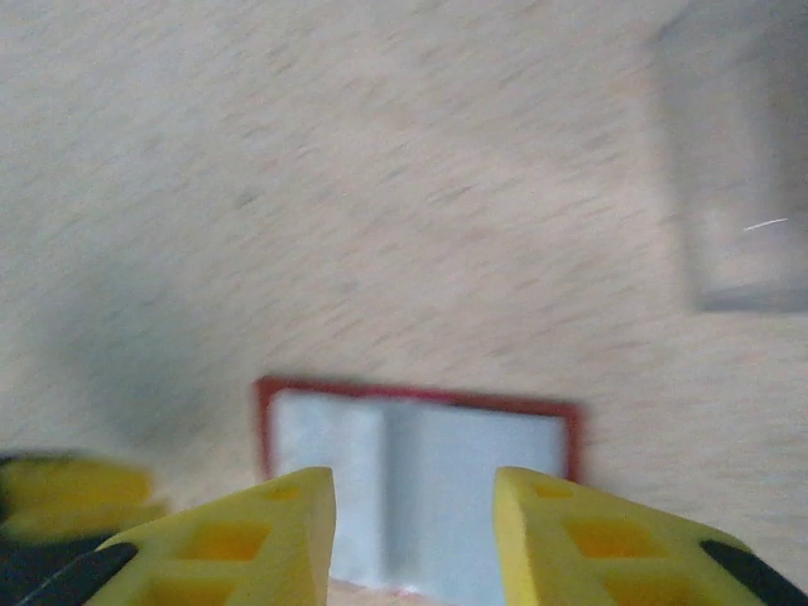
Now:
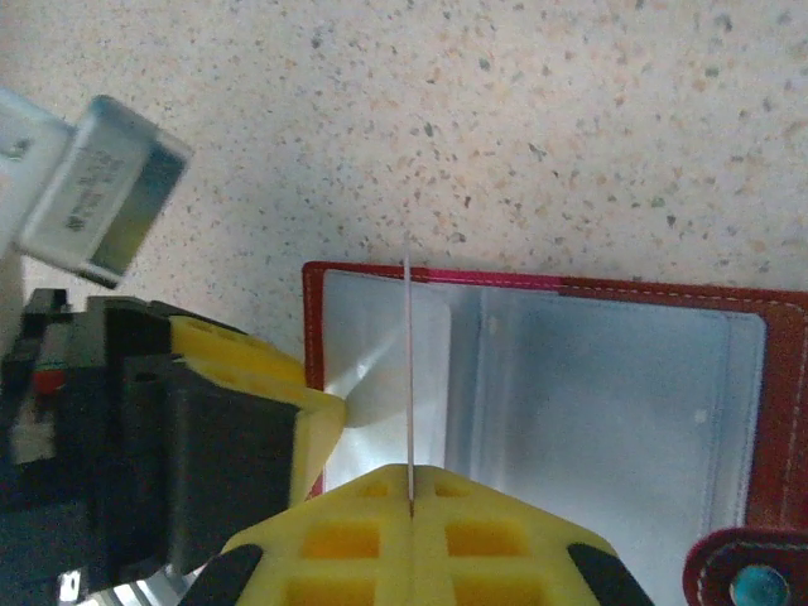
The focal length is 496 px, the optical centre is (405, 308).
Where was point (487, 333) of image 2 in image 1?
[406, 431]
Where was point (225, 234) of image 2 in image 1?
[156, 342]
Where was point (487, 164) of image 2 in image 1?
[395, 316]
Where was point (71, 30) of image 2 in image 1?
out of view
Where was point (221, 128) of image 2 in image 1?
[144, 250]
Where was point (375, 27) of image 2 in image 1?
[299, 201]
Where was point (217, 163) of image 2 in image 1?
[142, 280]
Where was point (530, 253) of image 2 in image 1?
[428, 376]
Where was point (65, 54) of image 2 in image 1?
out of view
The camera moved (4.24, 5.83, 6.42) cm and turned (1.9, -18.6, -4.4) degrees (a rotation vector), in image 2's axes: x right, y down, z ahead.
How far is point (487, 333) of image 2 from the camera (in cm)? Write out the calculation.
In image 1: (406, 431)
Lens distortion: small
Corrected for the turn = (406, 431) rotated by (-1.9, 18.6, 4.4) degrees = (563, 462)
Parallax in y = 462 - 333 = 129 px
Pixels from centre = 462 - 308 = 154 px
Depth = (focal length * move down - pixels from centre * move ahead) / parallax = (496 * 5.83 - 154 * 6.42) / 129 = (2891.68 - 988.68) / 129 = 1903 / 129 = 14.8 cm
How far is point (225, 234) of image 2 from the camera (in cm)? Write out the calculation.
In image 1: (156, 342)
Lens distortion: small
Corrected for the turn = (156, 342) rotated by (-1.9, 18.6, 4.4) degrees = (332, 343)
Parallax in y = 343 - 234 = 109 px
Pixels from centre = 343 - 308 = 35 px
Depth = (focal length * move down - pixels from centre * move ahead) / parallax = (496 * 5.83 - 35 * 6.42) / 109 = (2891.68 - 224.7) / 109 = 2666.98 / 109 = 24.5 cm
